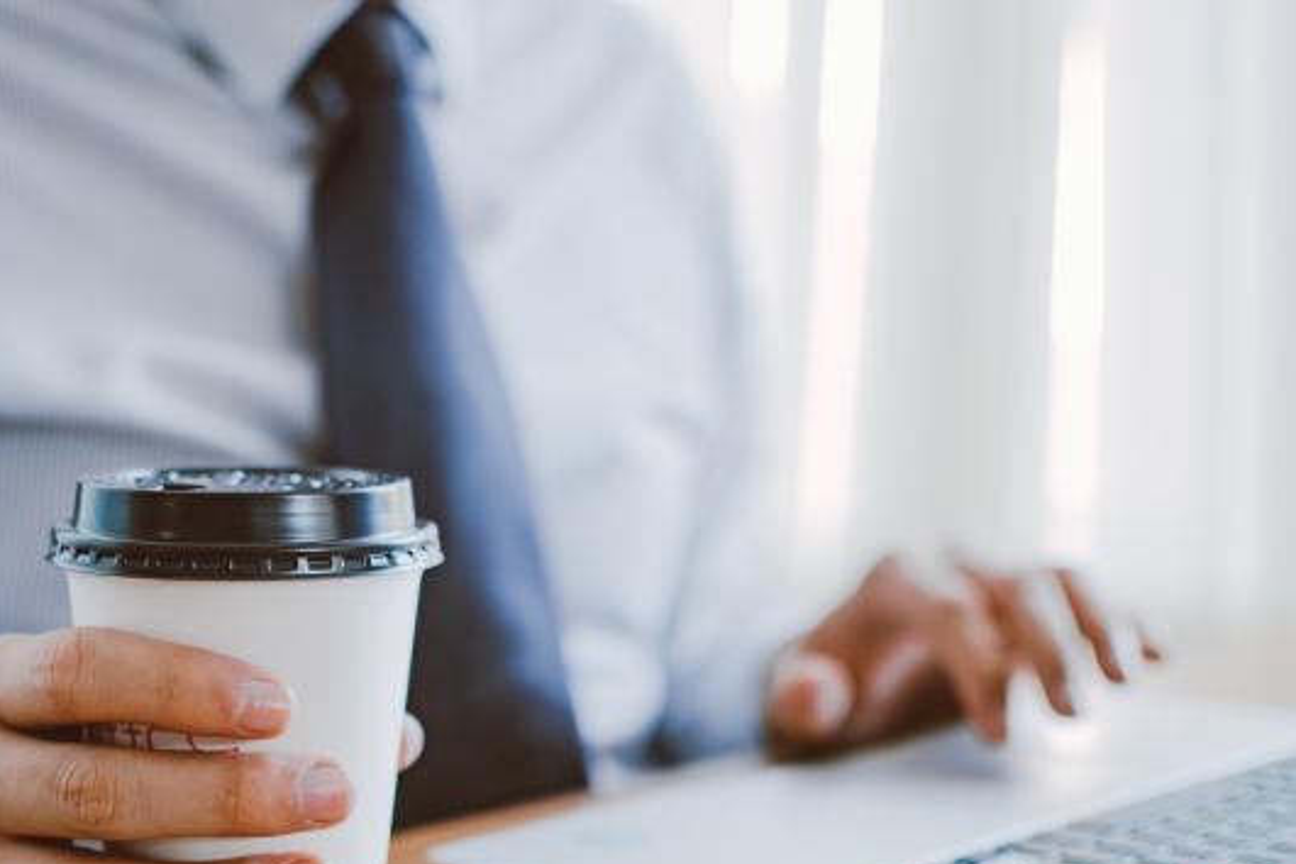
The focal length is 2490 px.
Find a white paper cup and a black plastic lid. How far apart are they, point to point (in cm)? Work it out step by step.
White paper cup: at (328, 721), depth ≈ 56.6 cm
Black plastic lid: at (242, 525), depth ≈ 54.9 cm
Gap in the image plane ≈ 4.8 cm
Depth gap = 56.6 - 54.9 = 1.7 cm
Distance = √(gap in the image plane² + depth gap²) = √(4.8² + 1.7²) = 5.1 cm
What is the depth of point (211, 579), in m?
0.548
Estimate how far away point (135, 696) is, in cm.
55.5
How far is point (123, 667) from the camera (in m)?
0.556
